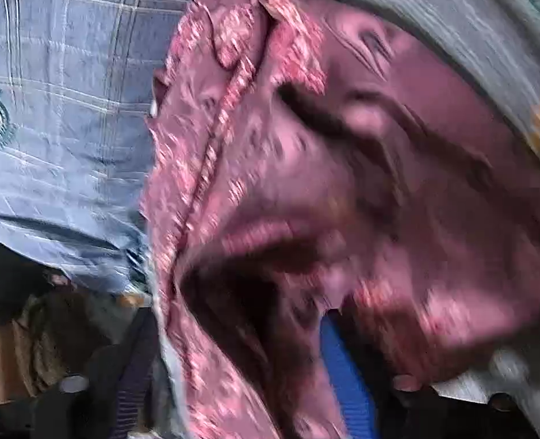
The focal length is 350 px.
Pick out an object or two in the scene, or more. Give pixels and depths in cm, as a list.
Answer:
- blue plaid quilt (42, 0): 27.6 cm

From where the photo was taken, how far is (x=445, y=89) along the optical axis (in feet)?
0.277

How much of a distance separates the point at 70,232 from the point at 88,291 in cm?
18.2

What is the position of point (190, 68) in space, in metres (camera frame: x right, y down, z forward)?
(-0.055, -0.107, 0.231)

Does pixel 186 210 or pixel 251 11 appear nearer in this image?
pixel 251 11

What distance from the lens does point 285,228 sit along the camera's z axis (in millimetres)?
121

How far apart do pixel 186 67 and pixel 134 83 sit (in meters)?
0.188

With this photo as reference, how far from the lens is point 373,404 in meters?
0.073

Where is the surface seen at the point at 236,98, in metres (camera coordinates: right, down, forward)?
(-0.019, -0.072, 0.201)

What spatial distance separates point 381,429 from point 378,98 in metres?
0.095

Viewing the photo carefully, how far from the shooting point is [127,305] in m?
0.711

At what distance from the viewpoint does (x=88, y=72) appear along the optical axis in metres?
0.365

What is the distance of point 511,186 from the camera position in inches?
2.90

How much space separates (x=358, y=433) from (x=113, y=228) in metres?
0.639

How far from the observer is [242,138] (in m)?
0.192

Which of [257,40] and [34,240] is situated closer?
[257,40]

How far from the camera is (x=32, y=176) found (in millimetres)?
512

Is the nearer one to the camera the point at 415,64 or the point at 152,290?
the point at 415,64
